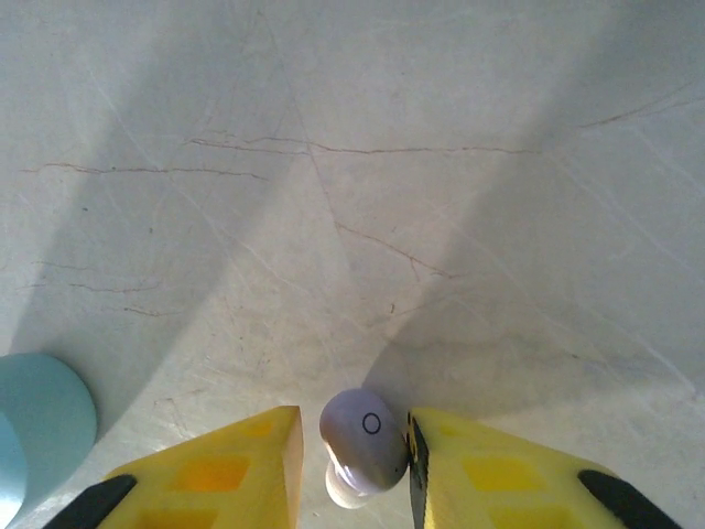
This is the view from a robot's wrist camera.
(1) Width of the pale earbud please.
Solution: 1.6 centimetres
(2) From this vantage point, how far off is the pale earbud?
Options: 2.5 centimetres | 4.6 centimetres | 8.3 centimetres
Solution: 8.3 centimetres
